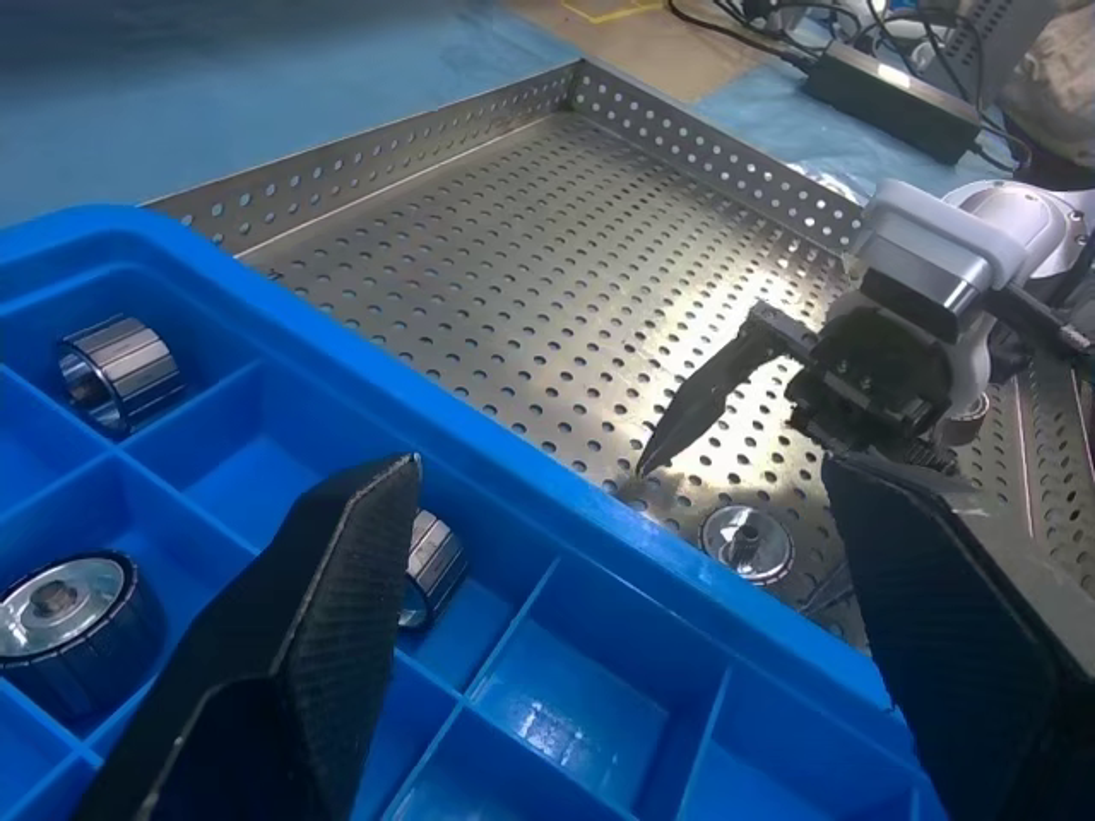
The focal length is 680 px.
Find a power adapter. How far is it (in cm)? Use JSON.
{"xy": [861, 86], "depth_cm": 78.5}
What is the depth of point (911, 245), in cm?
20.9
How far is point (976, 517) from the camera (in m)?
0.07
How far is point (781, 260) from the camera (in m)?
0.47
